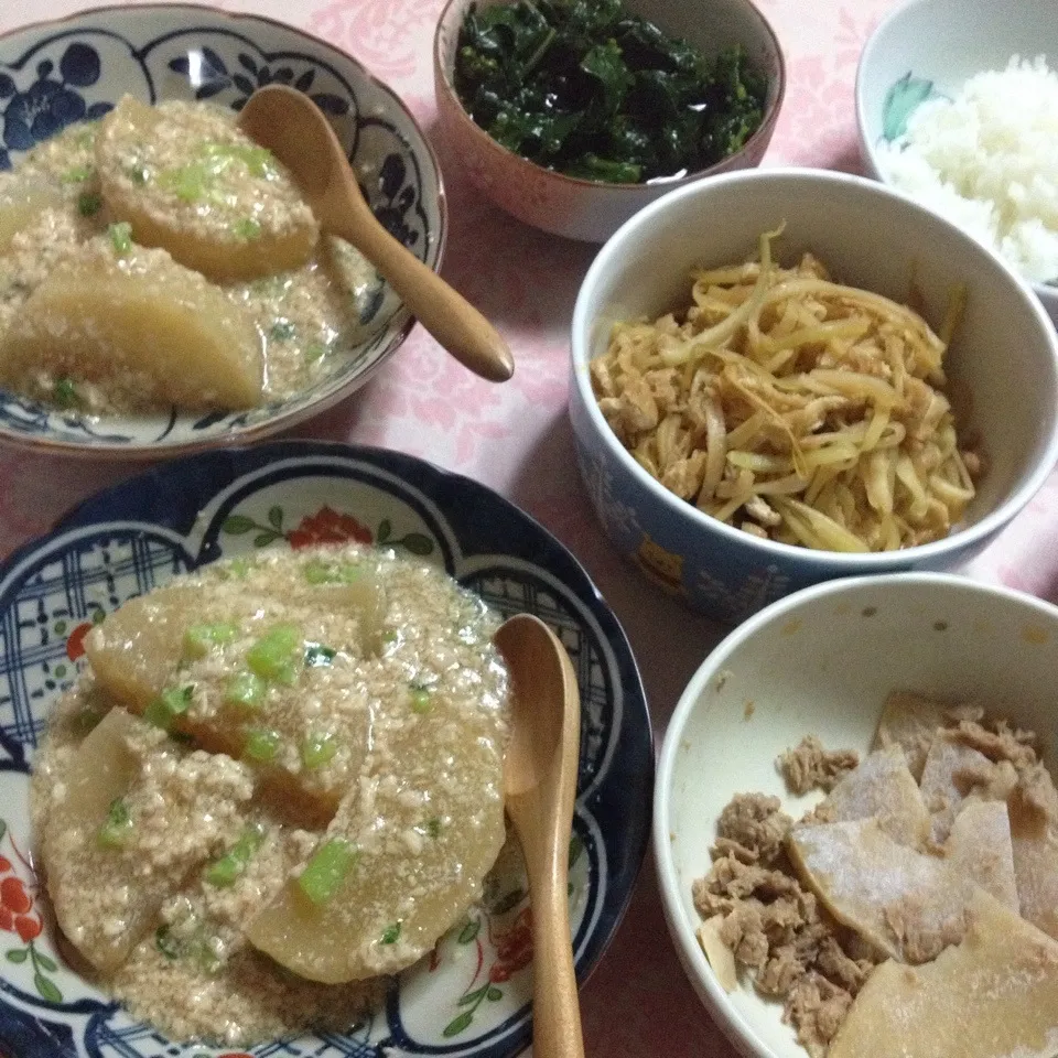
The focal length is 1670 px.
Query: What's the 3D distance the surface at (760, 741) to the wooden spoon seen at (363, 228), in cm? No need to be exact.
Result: About 21 cm, straight-line.
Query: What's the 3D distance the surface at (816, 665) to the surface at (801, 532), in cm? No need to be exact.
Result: About 4 cm, straight-line.
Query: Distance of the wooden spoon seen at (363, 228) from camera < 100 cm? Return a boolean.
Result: True
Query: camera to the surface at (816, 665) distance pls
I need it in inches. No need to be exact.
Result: 19 in or so.
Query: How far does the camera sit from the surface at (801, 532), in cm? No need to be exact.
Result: The camera is 49 cm from the surface at (801, 532).
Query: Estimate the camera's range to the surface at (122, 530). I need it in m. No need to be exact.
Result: Around 0.49 m.
